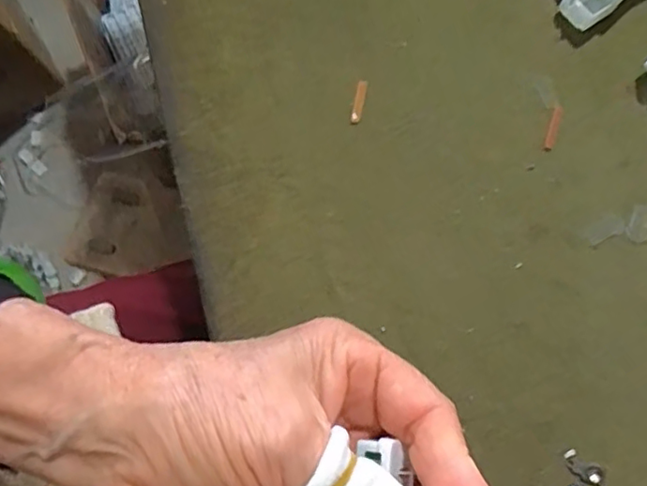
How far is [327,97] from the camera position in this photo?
28.1cm

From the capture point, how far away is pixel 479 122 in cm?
27.7

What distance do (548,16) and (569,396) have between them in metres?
0.18

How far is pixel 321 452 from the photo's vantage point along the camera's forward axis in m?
0.17

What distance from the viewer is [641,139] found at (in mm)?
275

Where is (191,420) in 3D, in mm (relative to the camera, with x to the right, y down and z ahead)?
(-36, 49, 167)

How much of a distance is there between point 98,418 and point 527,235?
7.25 inches

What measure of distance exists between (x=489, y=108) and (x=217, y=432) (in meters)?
0.19

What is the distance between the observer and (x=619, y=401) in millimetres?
246

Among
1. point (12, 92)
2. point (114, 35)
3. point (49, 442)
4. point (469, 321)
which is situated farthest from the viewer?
point (12, 92)

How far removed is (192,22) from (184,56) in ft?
0.06

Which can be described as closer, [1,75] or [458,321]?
[458,321]

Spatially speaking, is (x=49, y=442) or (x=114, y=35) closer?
(x=49, y=442)

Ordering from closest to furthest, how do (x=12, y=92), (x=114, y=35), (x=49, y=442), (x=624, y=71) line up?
(x=49, y=442) < (x=624, y=71) < (x=114, y=35) < (x=12, y=92)

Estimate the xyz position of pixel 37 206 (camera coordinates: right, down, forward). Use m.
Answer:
(-0.501, -0.063, 1.059)

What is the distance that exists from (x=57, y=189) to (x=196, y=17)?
85.4 centimetres

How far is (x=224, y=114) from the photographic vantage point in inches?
11.11

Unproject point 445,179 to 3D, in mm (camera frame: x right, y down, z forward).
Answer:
(54, -28, 269)

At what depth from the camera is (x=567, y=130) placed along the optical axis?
10.83 inches

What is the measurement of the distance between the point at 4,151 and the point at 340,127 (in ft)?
3.12

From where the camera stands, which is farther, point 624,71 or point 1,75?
point 1,75

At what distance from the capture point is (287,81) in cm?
28.6

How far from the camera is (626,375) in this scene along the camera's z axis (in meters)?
0.25
